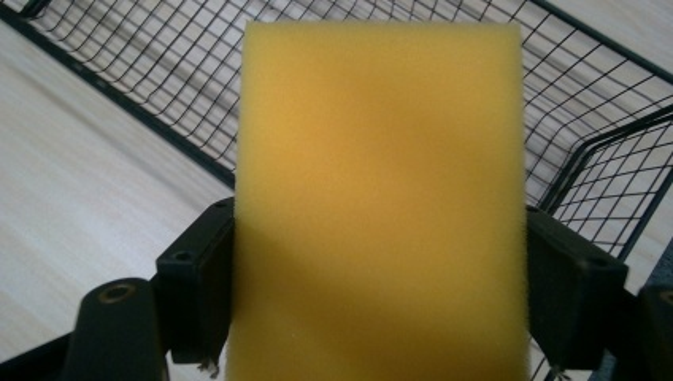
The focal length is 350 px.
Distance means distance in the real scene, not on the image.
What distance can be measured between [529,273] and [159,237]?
0.214 m

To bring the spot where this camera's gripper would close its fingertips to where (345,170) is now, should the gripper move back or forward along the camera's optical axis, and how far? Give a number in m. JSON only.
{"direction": "back", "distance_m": 0.036}

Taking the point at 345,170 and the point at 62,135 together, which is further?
the point at 62,135

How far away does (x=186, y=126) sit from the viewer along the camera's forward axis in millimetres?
231

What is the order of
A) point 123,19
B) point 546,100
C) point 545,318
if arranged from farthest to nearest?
point 123,19
point 546,100
point 545,318

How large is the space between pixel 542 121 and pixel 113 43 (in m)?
0.295

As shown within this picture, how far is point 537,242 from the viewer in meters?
0.075

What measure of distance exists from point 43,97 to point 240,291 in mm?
257

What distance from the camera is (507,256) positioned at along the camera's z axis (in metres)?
0.076

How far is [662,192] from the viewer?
0.140 meters

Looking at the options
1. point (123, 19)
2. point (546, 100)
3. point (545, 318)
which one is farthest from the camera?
point (123, 19)

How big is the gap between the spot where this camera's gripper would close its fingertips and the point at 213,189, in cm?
14.3

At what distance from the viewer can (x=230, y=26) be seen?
0.238 metres

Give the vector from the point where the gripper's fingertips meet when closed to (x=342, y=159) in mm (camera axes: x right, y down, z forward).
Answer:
(-7, -13, -35)

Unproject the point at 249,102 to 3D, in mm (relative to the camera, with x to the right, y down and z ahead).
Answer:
(-20, -20, 79)

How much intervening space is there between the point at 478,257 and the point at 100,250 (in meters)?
0.237

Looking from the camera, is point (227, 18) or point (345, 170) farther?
point (227, 18)

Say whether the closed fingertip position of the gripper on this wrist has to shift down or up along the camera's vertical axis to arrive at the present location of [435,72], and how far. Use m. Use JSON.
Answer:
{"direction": "up", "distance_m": 0.033}

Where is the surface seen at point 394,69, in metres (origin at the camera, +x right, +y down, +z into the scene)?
(0.013, -0.027, 0.077)

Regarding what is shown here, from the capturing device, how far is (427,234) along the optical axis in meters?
0.076

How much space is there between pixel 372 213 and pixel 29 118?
277 mm

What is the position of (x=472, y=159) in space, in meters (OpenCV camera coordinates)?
(0.030, -0.007, 0.077)

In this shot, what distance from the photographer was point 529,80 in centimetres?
22.4

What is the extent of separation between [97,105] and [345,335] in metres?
0.247

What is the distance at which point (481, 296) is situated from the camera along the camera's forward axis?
7.6 centimetres

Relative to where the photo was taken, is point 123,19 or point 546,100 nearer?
point 546,100

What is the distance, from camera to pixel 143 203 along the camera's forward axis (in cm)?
22.5
